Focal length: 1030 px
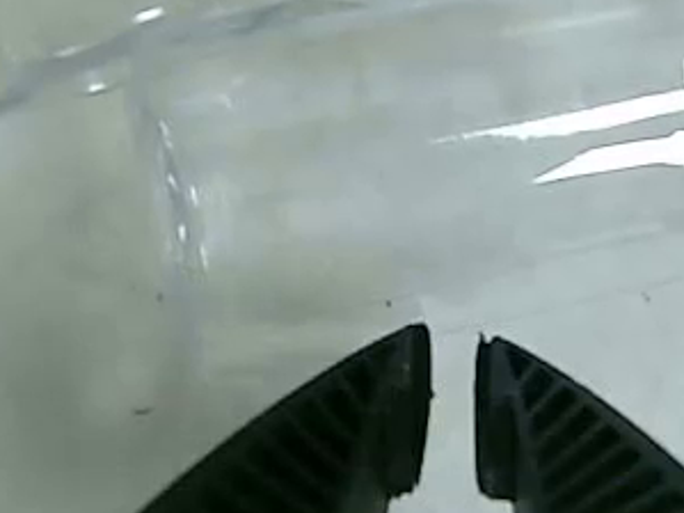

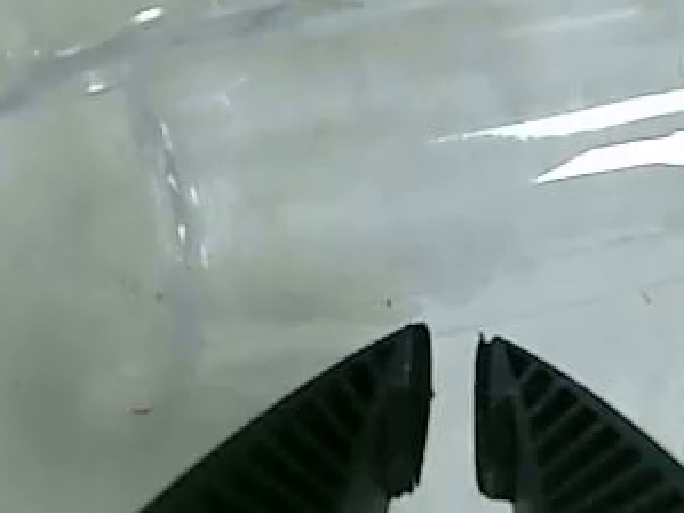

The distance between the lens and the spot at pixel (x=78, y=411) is 16 centimetres.
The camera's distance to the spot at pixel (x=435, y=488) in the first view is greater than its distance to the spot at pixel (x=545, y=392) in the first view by 3 centimetres.
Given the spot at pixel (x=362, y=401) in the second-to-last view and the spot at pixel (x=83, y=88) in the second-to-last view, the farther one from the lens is the spot at pixel (x=83, y=88) in the second-to-last view.
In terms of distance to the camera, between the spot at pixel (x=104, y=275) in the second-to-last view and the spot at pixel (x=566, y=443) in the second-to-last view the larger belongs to the spot at pixel (x=104, y=275) in the second-to-last view.
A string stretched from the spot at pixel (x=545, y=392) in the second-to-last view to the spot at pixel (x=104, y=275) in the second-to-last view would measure 7 centimetres.
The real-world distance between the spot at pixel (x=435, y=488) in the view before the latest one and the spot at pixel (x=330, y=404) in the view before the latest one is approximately 4 centimetres.
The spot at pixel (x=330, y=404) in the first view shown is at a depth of 13 centimetres.
